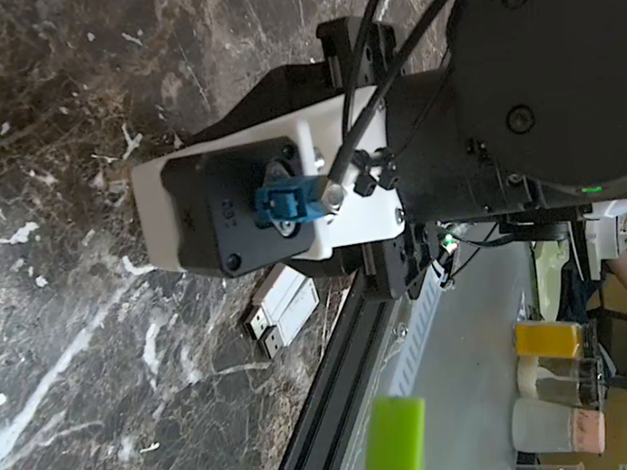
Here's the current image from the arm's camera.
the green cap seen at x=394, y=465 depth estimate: 90 mm.
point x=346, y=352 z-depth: 419 mm.
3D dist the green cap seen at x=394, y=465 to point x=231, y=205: 91 mm.
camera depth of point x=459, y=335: 623 mm.
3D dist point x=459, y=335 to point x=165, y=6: 449 mm.
